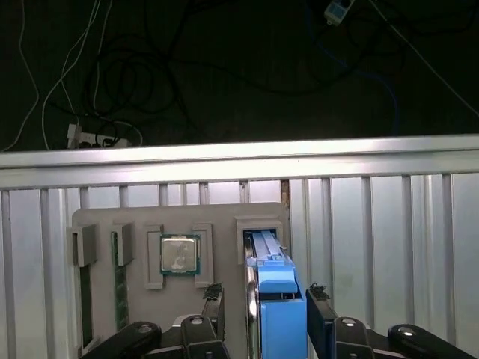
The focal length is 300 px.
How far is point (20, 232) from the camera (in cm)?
29.2
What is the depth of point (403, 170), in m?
0.291
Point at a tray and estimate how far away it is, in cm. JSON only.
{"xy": [225, 213], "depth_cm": 28.4}
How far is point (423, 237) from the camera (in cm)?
29.1
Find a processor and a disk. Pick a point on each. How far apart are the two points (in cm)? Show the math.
Processor: at (180, 255), depth ≈ 27.2 cm
Disk: at (278, 322), depth ≈ 13.2 cm
Gap in the image plane ≈ 7.2 cm
Depth gap = 27.2 - 13.2 = 14.0 cm
Total distance = sqrt(gap in the image plane^2 + depth gap^2) = sqrt(7.2^2 + 14.0^2) = 15.7 cm
